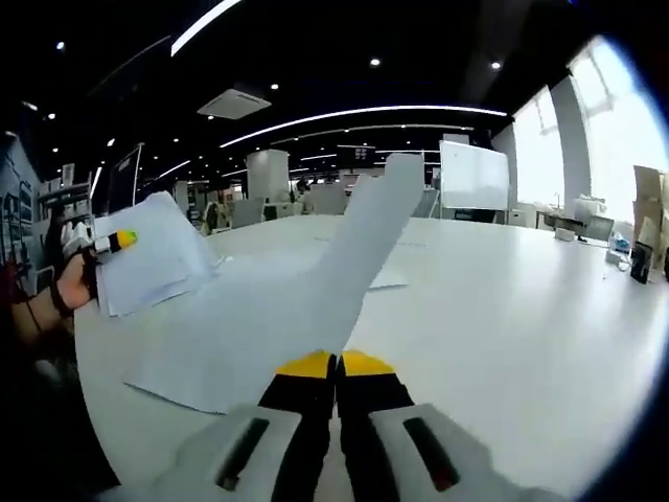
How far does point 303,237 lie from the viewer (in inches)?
24.18

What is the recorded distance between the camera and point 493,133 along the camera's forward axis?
3933 mm

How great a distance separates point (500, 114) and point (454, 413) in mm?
4884

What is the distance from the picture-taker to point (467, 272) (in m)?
0.31

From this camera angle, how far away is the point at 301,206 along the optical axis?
12.280 ft

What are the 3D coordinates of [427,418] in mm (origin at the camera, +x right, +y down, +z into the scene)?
(30, 55, 53)

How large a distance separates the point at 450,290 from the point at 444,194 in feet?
5.77

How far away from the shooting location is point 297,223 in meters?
0.94

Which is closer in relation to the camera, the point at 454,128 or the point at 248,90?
the point at 248,90

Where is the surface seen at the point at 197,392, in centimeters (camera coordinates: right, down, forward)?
(-9.4, 9.5, 10.7)

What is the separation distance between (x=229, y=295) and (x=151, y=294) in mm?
139

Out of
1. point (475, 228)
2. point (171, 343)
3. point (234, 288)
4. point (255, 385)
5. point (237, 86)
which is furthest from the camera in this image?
point (237, 86)

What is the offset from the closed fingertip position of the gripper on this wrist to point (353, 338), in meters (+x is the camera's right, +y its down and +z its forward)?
(0.005, 0.016, 0.049)

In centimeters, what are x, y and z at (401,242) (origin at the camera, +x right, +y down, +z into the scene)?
(16.4, -3.0, 52.3)

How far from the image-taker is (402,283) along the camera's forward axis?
0.28 m

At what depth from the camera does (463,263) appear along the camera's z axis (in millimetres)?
352

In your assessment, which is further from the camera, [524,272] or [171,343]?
[524,272]

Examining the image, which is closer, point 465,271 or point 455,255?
point 465,271

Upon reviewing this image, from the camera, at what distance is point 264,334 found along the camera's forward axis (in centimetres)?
18.3

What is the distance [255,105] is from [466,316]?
3869 mm

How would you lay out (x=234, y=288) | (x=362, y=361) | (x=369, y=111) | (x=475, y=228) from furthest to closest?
1. (x=369, y=111)
2. (x=475, y=228)
3. (x=234, y=288)
4. (x=362, y=361)

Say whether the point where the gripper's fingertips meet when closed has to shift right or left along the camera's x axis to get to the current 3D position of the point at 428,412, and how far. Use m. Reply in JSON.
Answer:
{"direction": "right", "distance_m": 0.020}

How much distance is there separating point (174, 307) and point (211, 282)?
3.48 inches

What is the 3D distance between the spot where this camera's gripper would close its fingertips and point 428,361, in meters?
0.07

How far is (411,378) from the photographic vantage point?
127 millimetres

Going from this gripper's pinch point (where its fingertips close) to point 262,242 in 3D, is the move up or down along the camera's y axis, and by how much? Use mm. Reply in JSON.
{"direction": "up", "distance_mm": 89}

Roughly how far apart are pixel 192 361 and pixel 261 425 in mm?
127
